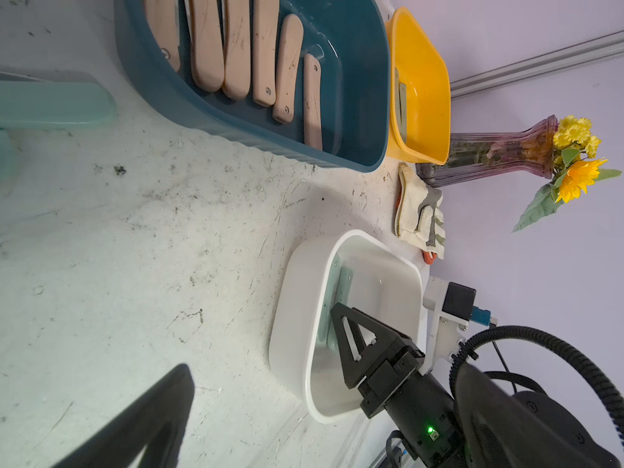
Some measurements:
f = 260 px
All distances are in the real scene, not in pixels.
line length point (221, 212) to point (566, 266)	26.3 in
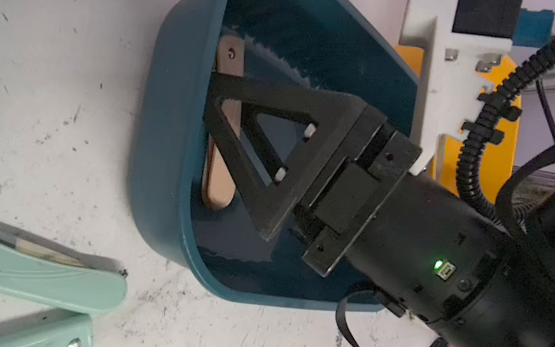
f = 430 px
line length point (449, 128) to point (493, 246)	2.1 in
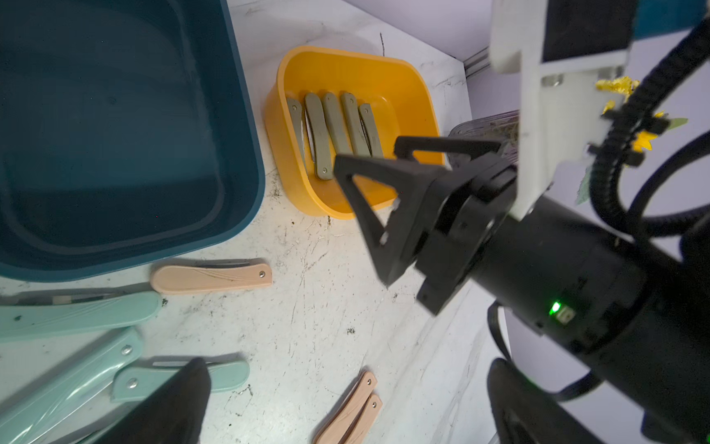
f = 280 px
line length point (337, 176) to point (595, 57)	5.0 in
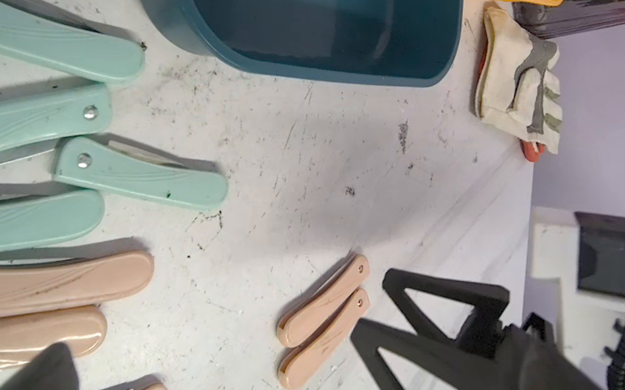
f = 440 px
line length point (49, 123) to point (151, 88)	2.2 in
